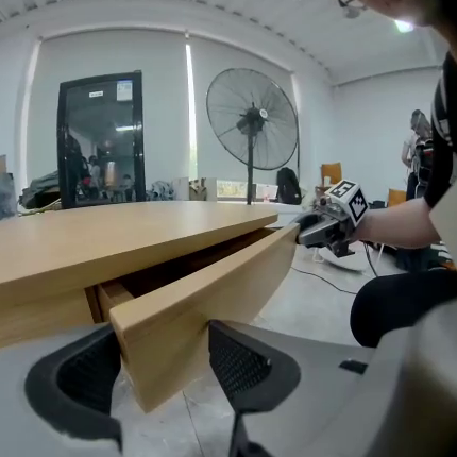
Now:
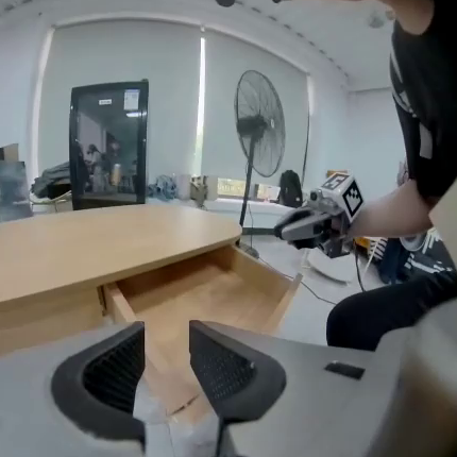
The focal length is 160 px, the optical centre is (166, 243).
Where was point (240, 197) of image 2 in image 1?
[241, 198]
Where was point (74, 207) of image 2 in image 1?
[63, 209]
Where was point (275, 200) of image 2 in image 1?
[274, 198]
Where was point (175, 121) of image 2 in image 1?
[167, 126]
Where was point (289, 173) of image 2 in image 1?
[285, 171]
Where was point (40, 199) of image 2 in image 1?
[29, 209]
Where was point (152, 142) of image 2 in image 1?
[145, 148]
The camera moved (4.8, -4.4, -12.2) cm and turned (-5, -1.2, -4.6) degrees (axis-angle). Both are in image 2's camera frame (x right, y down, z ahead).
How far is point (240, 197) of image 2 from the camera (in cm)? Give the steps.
Match in image 1: (241, 198)
Lens distortion: too large to triangulate
Estimated depth ≈ 195.5 cm
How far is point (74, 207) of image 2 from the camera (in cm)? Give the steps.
Match in image 1: (63, 209)
Lens distortion: too large to triangulate
Estimated depth ≈ 75.7 cm
